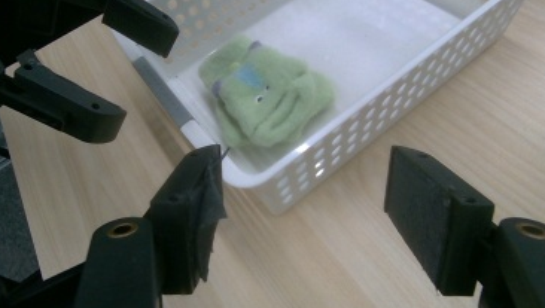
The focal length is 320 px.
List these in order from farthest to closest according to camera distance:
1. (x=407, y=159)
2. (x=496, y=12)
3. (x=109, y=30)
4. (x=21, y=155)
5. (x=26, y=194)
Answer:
(x=109, y=30), (x=21, y=155), (x=26, y=194), (x=496, y=12), (x=407, y=159)

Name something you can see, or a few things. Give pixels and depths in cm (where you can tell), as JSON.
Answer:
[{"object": "basket", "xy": [407, 85]}, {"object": "mitten", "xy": [265, 97], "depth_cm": 25.0}]

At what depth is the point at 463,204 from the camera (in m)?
0.068

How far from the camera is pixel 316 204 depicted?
24.5 centimetres

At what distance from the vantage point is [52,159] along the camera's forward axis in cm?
31.6

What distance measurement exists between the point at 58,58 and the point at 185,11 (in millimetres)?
204

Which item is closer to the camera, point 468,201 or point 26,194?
point 468,201

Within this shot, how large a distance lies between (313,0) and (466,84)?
0.606ft

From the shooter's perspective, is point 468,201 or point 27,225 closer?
point 468,201

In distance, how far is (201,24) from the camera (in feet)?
1.045

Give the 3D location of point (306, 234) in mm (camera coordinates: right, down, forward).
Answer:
(24, 58, 236)

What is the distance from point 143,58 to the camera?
236 mm

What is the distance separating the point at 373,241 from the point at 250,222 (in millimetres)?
90

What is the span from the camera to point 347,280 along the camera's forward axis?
21.7 centimetres

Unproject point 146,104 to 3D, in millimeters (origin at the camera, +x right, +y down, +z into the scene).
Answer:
(-128, -50, 328)

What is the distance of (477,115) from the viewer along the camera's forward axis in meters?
0.256

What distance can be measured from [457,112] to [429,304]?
0.150 m

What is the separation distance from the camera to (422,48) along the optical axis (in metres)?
0.297
